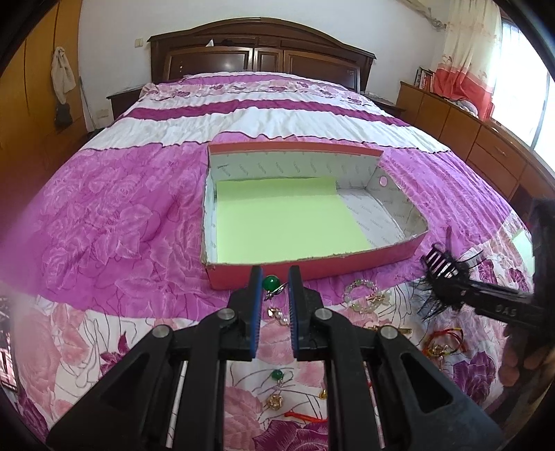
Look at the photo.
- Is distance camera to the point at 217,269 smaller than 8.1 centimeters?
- no
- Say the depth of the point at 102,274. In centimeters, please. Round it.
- Roughly 19 centimeters from the viewpoint.
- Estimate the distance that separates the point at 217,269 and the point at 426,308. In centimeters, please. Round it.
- Best guess: 25 centimeters.
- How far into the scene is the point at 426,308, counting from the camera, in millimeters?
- Its depth is about 199 millimeters.
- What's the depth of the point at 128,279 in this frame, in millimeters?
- About 191 millimeters.
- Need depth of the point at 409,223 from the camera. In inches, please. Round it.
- The depth is 11 inches.
